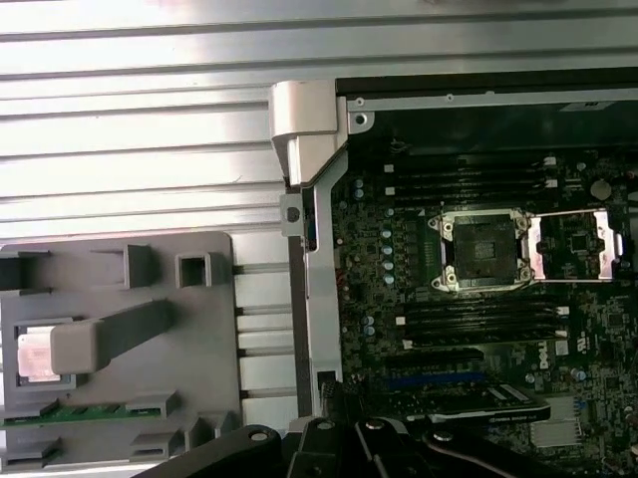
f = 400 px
d(the cpu at (32, 355), the spot at (589, 78)) (cm) = 47
d(the spot at (193, 341), the spot at (603, 50)) (cm) = 49
d(the spot at (424, 352), the spot at (379, 277)) (cm) = 8
d(the spot at (293, 268), the spot at (131, 240)) (cm) = 16
